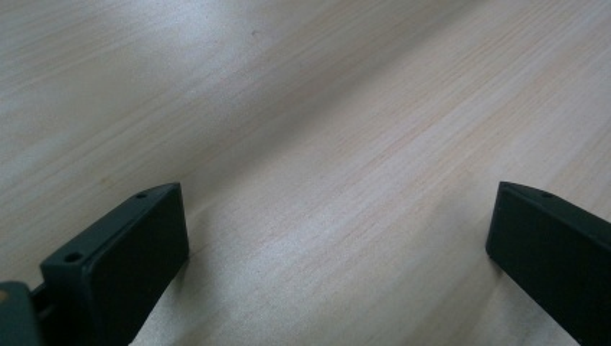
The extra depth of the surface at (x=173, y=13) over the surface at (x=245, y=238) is 5.5 cm.
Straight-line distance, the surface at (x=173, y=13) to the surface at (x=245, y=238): 13.9 cm.
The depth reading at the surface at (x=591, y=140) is 15.0 cm.
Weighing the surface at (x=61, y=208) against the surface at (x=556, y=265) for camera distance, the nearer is the surface at (x=556, y=265).
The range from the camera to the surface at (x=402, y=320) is 11.3 cm.
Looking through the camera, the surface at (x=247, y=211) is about 12.8 cm away.
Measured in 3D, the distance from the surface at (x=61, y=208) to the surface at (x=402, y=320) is 14.1 cm.
